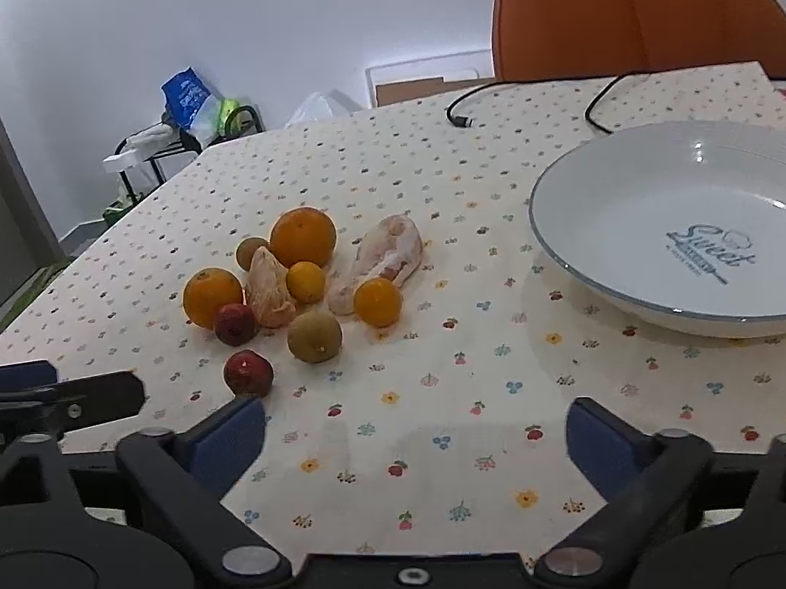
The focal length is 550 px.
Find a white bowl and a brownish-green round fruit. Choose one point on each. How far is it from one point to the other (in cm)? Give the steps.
White bowl: at (739, 231), depth ≈ 27.9 cm
Brownish-green round fruit: at (314, 335), depth ≈ 27.1 cm
Difference across the image ≈ 24.5 cm
Depth difference = 27.9 − 27.1 = 0.8 cm
Total distance = √(difference across the image² + depth difference²) = √(24.5² + 0.8²) = 24.5 cm
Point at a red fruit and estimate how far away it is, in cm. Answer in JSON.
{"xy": [248, 374], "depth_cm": 25.6}
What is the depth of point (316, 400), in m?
0.255
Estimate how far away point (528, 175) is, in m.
0.401
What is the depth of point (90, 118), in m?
2.179
